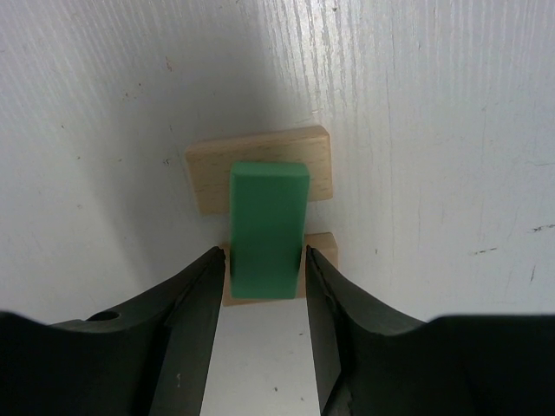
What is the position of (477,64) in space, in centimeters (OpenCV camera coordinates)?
(8.3, -6.2, 14.0)

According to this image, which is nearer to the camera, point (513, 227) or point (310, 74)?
point (310, 74)

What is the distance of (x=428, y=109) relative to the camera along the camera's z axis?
147 millimetres

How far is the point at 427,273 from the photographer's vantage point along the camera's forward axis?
0.622 feet

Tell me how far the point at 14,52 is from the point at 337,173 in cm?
13.8

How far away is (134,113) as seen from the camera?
140 mm

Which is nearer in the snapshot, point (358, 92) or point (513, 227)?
point (358, 92)

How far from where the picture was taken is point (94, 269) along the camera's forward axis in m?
0.17

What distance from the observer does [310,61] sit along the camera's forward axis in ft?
0.45

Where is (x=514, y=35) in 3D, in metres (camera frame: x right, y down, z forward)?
(0.096, -0.072, 0.136)

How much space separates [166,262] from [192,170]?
0.196ft

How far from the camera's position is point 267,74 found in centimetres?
13.7

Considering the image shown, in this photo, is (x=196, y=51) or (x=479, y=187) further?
(x=479, y=187)

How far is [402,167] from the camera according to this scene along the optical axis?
159 millimetres

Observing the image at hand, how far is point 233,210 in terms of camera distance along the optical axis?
135mm

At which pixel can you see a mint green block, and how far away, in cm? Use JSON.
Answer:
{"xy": [269, 225], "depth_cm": 13.8}

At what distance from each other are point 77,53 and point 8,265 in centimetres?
11.3

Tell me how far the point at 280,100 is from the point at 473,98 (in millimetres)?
84
